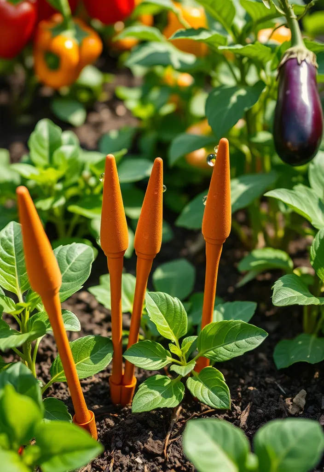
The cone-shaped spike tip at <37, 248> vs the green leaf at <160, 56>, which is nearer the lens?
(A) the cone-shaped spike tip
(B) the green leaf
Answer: (A) the cone-shaped spike tip
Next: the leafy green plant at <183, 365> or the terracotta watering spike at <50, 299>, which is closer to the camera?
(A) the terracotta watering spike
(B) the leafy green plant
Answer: (A) the terracotta watering spike
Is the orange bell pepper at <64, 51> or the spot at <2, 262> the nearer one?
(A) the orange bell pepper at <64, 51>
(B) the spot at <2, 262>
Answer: (B) the spot at <2, 262>
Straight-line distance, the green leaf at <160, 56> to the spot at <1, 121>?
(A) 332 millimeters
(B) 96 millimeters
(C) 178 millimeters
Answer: (A) 332 millimeters
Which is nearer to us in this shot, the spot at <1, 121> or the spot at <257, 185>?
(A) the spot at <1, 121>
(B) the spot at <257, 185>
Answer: (B) the spot at <257, 185>
